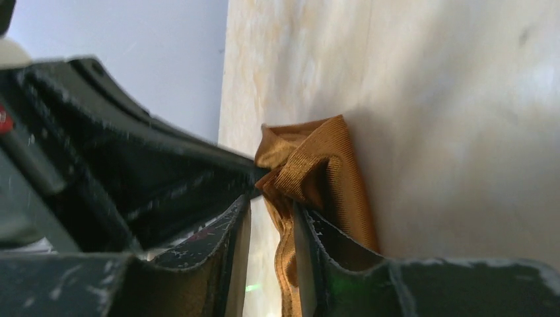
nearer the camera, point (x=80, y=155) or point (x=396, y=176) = point (x=396, y=176)
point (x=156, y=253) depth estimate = 15 centimetres
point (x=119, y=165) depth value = 14 centimetres
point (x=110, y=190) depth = 13 centimetres
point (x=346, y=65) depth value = 12 centimetres
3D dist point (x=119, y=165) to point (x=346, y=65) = 12 centimetres
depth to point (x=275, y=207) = 15 centimetres
